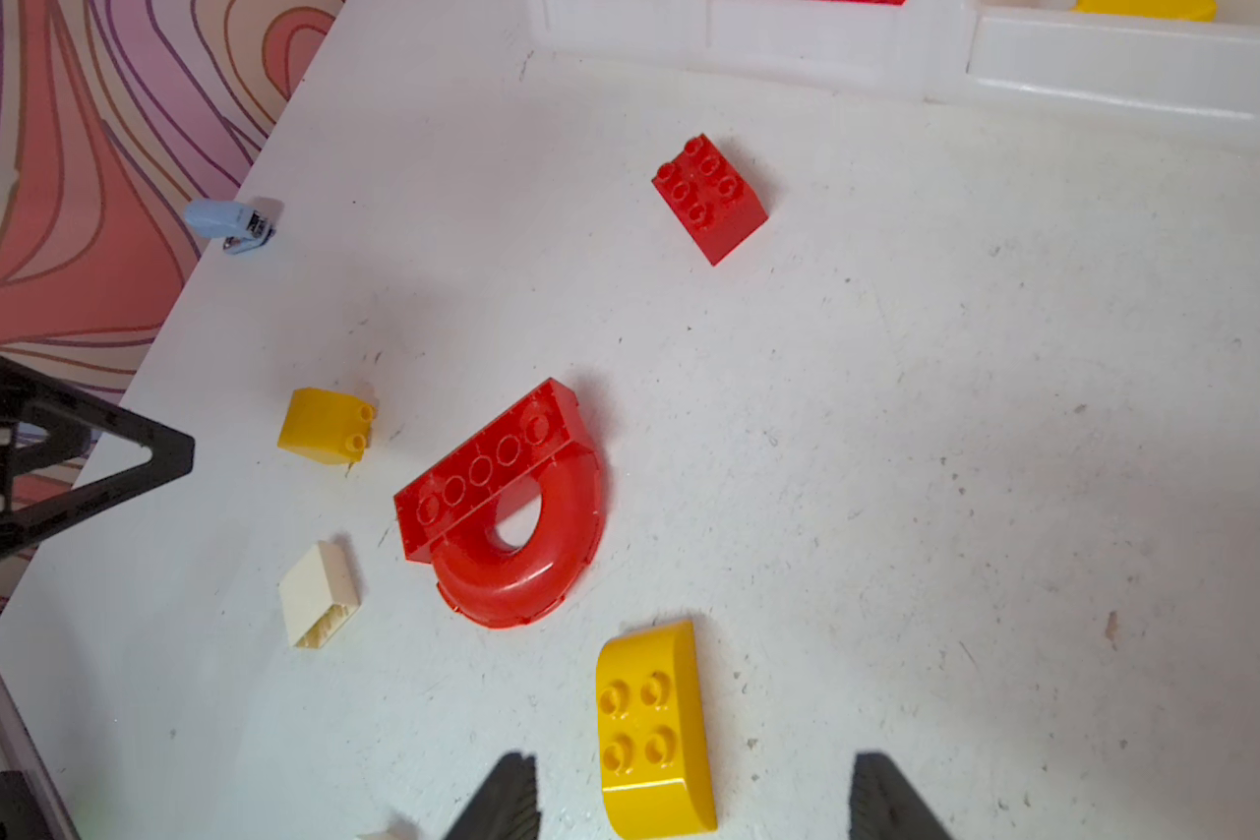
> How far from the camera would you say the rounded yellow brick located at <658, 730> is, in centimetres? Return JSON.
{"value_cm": 21.9}
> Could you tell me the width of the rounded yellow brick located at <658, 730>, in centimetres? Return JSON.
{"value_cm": 3.7}
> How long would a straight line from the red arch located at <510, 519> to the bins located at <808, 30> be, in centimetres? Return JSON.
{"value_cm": 23.5}
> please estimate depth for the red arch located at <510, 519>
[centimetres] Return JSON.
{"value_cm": 30.8}
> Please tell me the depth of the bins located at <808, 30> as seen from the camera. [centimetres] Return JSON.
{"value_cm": 26.8}
